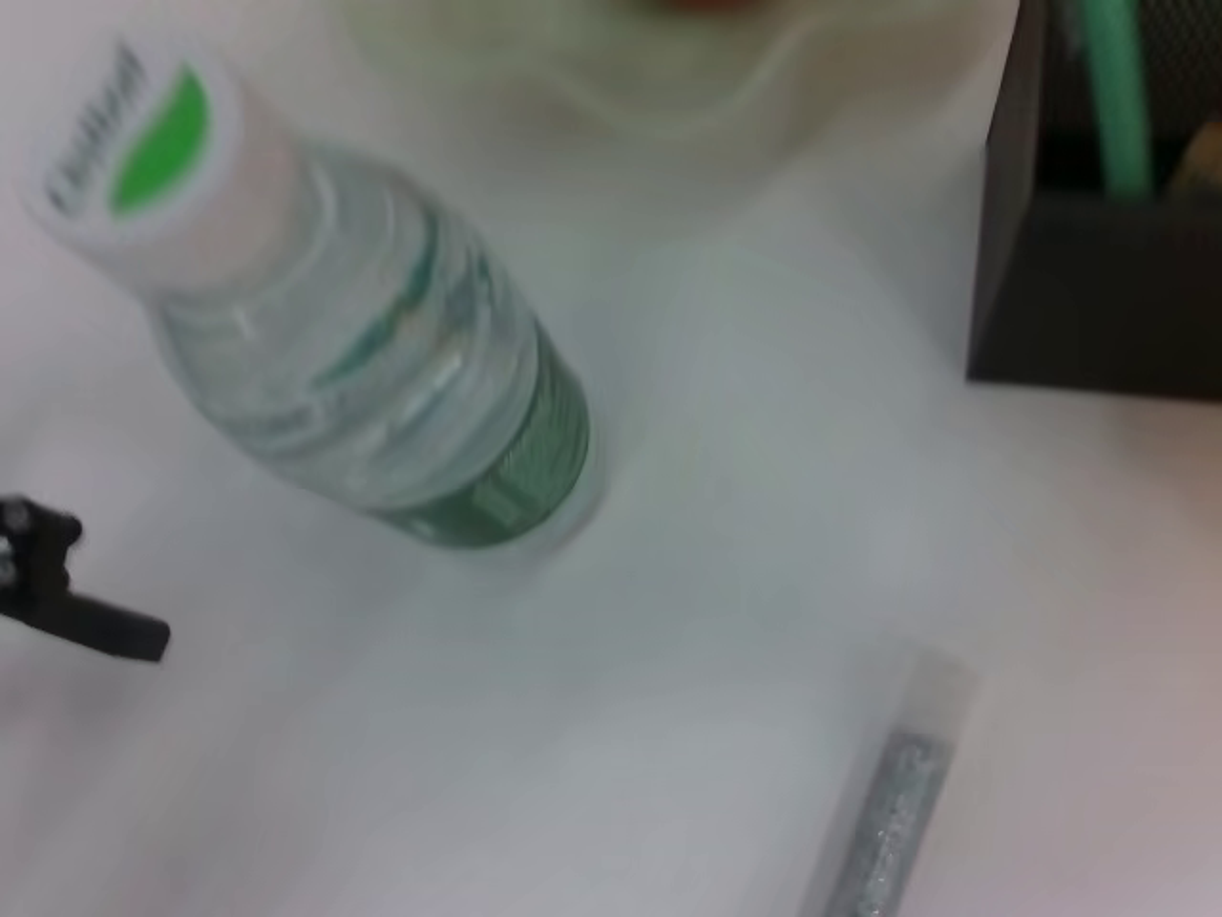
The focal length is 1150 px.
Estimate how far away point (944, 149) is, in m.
0.314
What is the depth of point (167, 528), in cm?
31.9
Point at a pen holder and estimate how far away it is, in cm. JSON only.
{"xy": [1096, 287], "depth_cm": 22.5}
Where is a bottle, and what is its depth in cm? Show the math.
Location: (337, 319)
Opposite edges: (236, 442), (410, 181)
Size in pixels = sqrt((410 - 236)^2 + (442 - 181)^2) = 314 px
True size ≈ 5.2 cm
Depth = focal length * true size / size in pixels = 1150 * 5.2 / 314 = 19.0 cm
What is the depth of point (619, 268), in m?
0.319
